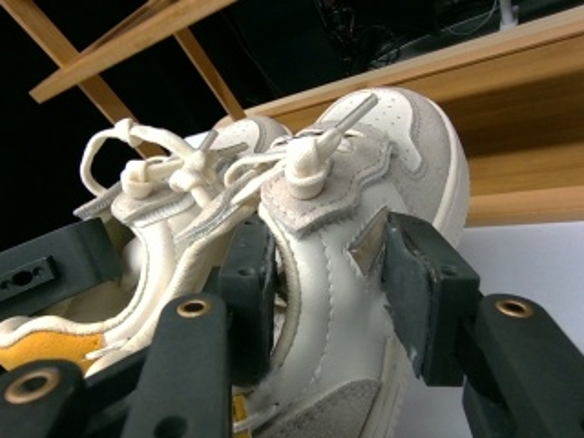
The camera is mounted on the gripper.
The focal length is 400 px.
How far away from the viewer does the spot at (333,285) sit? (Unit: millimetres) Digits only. 86
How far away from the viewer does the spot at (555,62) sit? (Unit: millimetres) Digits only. 326
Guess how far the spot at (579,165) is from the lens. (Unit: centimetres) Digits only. 24.5
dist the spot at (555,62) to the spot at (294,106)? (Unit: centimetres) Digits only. 28.8
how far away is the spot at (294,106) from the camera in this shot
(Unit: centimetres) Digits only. 51.6
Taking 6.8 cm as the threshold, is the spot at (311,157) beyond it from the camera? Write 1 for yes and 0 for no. 1
